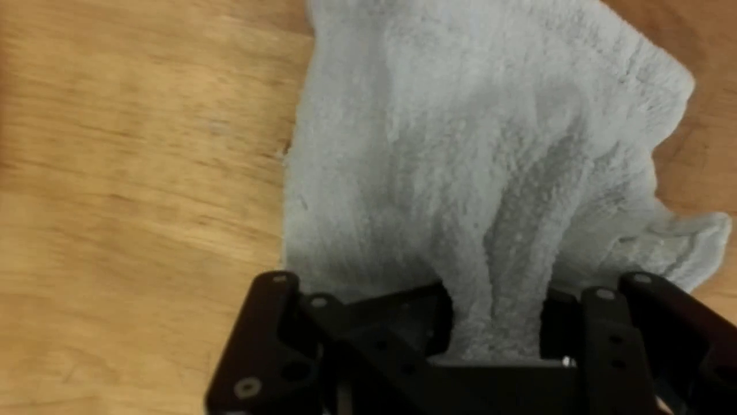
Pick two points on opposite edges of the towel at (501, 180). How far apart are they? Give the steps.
Real size ≈ 12.6 cm
Endpoints: (285, 180), (655, 180)
Size in pixels = 655 - 285 = 370 px
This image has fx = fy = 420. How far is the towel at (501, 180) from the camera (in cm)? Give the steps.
Distance from the camera = focal length · real size / size in pixels = 420 · 12.6 / 370 = 14.3 cm
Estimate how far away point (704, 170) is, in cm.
16.6
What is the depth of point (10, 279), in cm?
16.5
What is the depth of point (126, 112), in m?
0.150
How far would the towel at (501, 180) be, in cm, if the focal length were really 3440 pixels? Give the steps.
Distance from the camera = focal length · real size / size in pixels = 3440 · 12.6 / 370 = 117.1 cm
